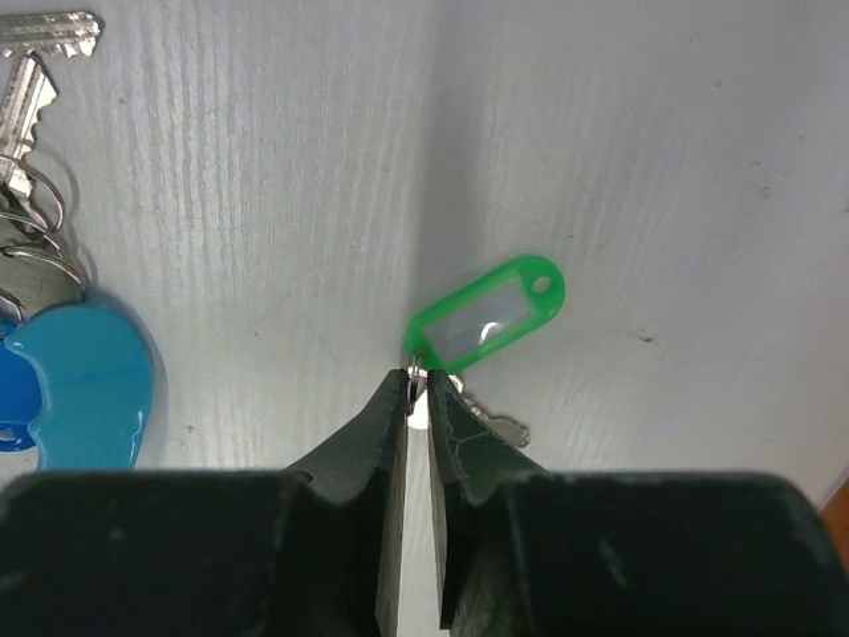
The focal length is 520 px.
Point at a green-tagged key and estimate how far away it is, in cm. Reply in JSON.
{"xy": [514, 299], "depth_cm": 14.7}
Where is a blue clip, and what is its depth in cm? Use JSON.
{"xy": [86, 352], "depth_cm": 13.6}
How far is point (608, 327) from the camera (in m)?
0.154
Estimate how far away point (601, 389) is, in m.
0.166
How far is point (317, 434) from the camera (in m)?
0.167
